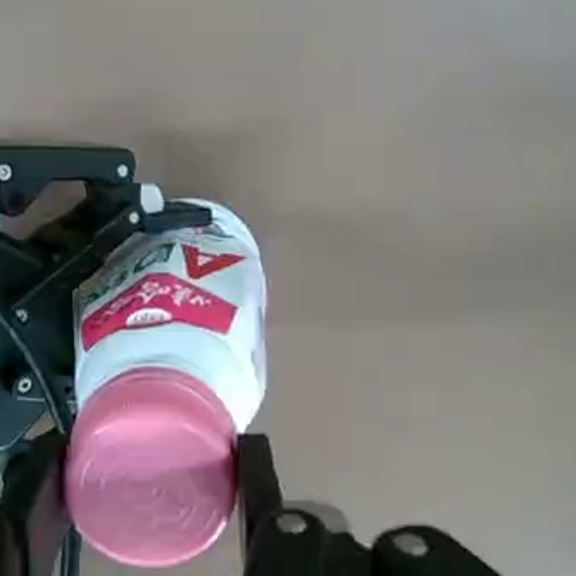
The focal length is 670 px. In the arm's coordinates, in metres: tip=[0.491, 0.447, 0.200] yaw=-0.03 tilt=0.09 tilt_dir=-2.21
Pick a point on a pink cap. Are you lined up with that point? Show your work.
Pink cap: at (150, 480)
Spot straight below the gripper: (155, 460)
Gap right in the image ≈ 0.001 m
Gap up in the image ≈ 0.004 m
Image right, in the arm's axes = (cos(yaw), sin(yaw)) = (cos(-0.03), sin(-0.03)) = (1.000, -0.030)
Image up, in the arm's axes = (-sin(yaw), cos(yaw)) = (0.030, 1.000)
Move = gap right · image right + gap up · image up = 0.001 · (1.000, -0.030) + 0.004 · (0.030, 1.000) = (0.001, 0.004) m
Goal = tip + move = (0.491, 0.447) + (0.001, 0.004) = (0.492, 0.451) m
Length of the move = √(0.001² + 0.004²) = 0.004 m
Lined up (within 0.02 m)? 0.004 < 0.02, so yes
